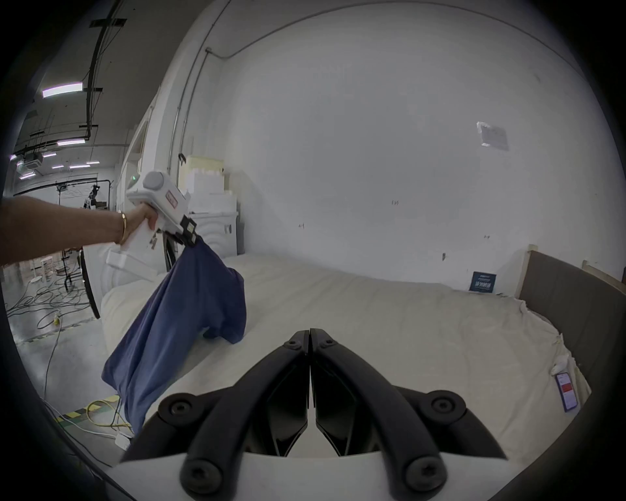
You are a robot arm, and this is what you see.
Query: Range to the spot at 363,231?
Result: It's roughly 114.0 centimetres from the lens.
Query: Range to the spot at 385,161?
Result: It's roughly 99.5 centimetres from the lens.
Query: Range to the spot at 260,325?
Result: It's roughly 55.3 centimetres from the lens.
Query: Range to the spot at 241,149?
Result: It's roughly 152.8 centimetres from the lens.
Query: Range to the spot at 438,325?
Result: It's roughly 53.7 centimetres from the lens.
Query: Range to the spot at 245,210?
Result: It's roughly 159.5 centimetres from the lens.
